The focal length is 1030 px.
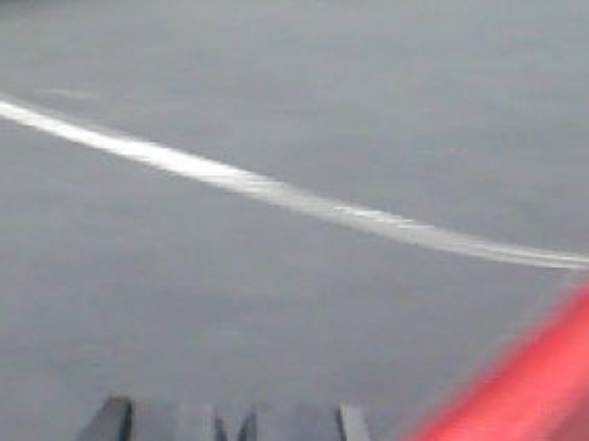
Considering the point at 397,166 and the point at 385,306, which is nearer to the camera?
the point at 385,306

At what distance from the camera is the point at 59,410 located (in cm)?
37.2

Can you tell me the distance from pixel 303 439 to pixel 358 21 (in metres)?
1.076

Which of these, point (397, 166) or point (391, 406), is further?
point (397, 166)

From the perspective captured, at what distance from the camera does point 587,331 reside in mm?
468

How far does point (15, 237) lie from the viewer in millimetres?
527

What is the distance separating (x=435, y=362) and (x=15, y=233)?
0.236 m

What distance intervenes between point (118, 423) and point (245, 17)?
3.479 feet

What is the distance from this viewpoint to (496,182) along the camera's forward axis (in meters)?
0.655

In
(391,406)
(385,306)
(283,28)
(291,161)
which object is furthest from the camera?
(283,28)

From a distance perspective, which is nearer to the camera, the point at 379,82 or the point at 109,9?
the point at 379,82

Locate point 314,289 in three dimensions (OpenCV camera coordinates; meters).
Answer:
(0.010, 0.032, 0.488)

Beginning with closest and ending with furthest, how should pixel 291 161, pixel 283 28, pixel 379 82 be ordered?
pixel 291 161 < pixel 379 82 < pixel 283 28

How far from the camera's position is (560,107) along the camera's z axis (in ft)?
2.782

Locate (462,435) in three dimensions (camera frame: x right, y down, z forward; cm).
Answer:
(6.0, 7.8, 37.6)

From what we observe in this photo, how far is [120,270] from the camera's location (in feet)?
1.630

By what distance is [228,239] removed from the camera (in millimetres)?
540

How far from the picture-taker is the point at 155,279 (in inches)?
19.24

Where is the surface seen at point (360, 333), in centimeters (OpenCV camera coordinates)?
(2.9, 4.9, 44.8)

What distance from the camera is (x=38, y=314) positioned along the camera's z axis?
447 mm

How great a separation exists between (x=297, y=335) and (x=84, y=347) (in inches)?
3.58

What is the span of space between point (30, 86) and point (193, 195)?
280mm

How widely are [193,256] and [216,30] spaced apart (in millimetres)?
594
